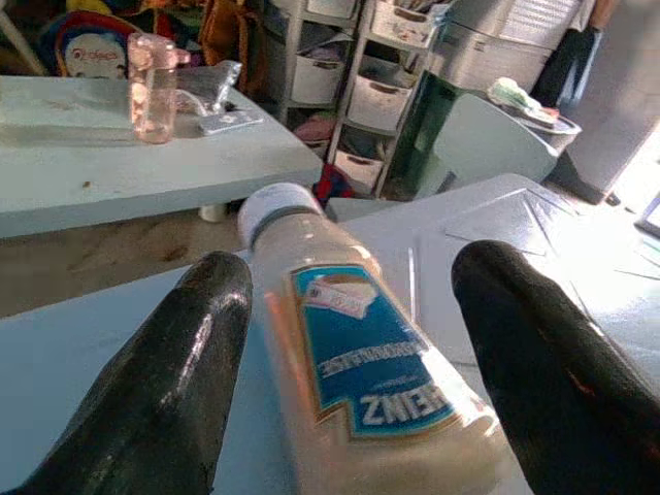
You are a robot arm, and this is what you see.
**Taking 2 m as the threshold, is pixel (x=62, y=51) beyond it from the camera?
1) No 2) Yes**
1)

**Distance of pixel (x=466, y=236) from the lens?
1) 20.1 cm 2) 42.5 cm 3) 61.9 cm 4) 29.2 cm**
4)

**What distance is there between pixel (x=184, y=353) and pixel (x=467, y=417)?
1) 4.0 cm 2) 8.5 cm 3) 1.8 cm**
2)

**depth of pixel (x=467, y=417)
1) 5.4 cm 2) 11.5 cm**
2)

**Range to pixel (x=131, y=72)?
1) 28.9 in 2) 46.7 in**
1)

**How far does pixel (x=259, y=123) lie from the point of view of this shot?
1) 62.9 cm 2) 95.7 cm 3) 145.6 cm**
2)

